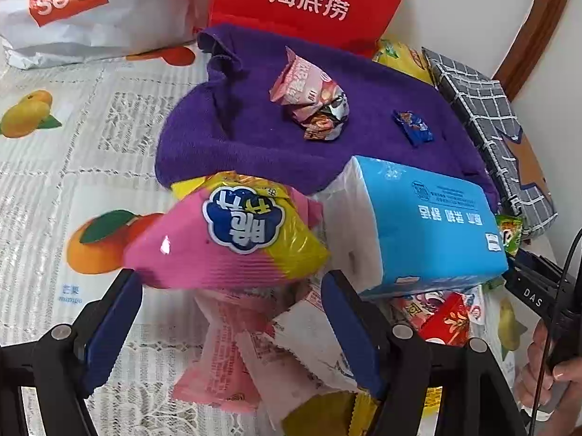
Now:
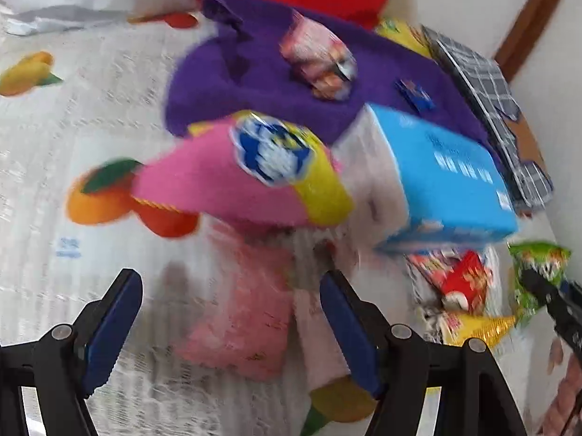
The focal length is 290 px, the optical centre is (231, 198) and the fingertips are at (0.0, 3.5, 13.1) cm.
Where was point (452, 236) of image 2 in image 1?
[434, 283]
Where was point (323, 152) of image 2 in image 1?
[298, 213]
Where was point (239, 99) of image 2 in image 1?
[227, 152]
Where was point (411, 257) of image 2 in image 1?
[394, 302]
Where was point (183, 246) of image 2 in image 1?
[172, 296]
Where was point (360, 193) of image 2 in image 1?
[342, 244]
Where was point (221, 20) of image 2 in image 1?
[213, 62]
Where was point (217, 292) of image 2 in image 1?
[202, 338]
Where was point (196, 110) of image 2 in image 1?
[184, 164]
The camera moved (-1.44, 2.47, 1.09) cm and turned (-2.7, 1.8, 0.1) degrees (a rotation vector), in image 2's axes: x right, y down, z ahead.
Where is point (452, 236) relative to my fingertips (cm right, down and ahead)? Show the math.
Same point in image 1: (434, 283)
Lens distortion: too large to triangulate
Estimated depth ≈ 14.7 cm
Right of the camera ≈ 14.4 cm
Down from the camera ≈ 2.5 cm
Offset = (right, down, depth) - fingertips = (14.4, 2.5, 14.7) - (0.0, 3.5, 13.1) = (14.4, -1.0, 1.6) cm
If I closed now, would that point be between the fingertips? no
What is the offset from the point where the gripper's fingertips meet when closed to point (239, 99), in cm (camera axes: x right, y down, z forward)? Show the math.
Same point in image 1: (227, 152)
Lens distortion: too large to triangulate
Estimated depth ≈ 17.4 cm
Right of the camera ≈ 0.5 cm
Down from the camera ≈ -6.2 cm
Offset = (right, down, depth) - fingertips = (0.5, -6.2, 17.4) - (0.0, 3.5, 13.1) = (0.5, -9.7, 4.3) cm
If I closed now, would that point be between the fingertips? no
